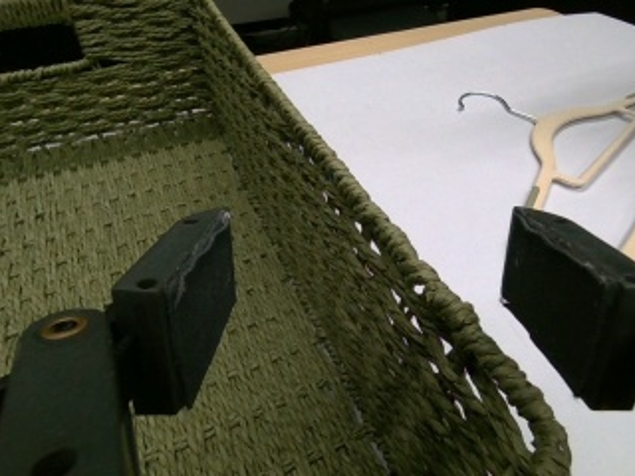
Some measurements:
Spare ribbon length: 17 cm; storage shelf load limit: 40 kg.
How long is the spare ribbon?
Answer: The spare ribbon is 17 cm long.
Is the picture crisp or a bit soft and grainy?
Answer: A bit soft and grainy
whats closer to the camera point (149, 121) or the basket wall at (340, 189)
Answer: the basket wall at (340, 189)
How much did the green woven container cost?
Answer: I can't tell its price from the photo.
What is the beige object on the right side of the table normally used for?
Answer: Hanging up clothes
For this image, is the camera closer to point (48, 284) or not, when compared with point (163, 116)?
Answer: yes
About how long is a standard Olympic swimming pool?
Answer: 50 metres
